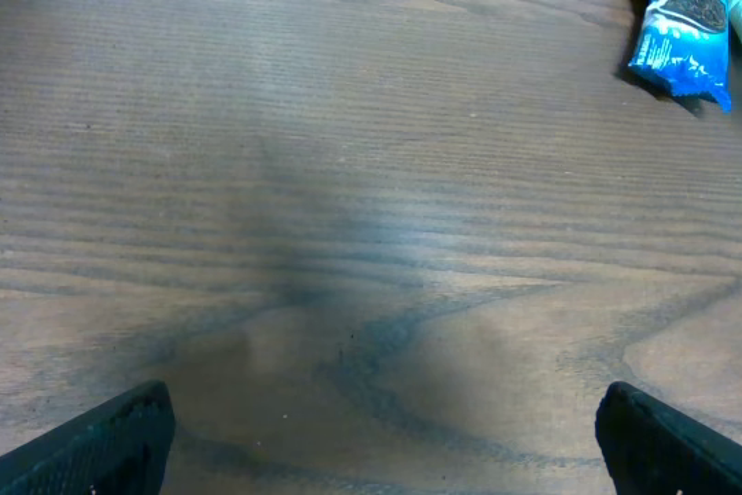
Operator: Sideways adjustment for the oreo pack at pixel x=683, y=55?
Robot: Something like 180 millimeters right.
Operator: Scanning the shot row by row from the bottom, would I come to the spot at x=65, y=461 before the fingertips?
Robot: Yes.
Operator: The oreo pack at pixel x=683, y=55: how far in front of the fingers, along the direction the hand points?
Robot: Estimated 217 millimeters.
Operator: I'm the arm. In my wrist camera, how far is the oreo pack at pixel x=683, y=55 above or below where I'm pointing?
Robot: Offset is 60 millimeters up.
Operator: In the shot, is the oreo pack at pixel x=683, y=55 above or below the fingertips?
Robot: The oreo pack at pixel x=683, y=55 appears above the fingertips in the shot.
